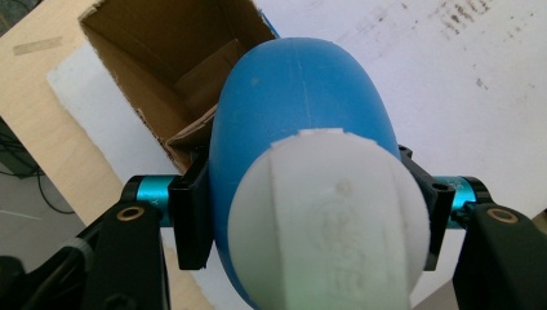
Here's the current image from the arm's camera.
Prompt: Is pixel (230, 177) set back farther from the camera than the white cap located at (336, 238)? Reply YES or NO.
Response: YES

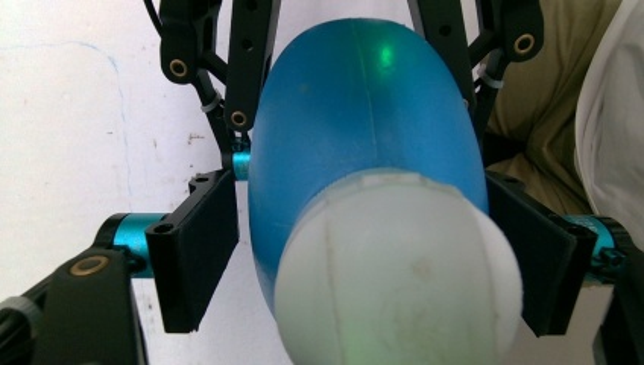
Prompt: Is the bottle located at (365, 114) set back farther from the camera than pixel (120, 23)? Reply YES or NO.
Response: NO

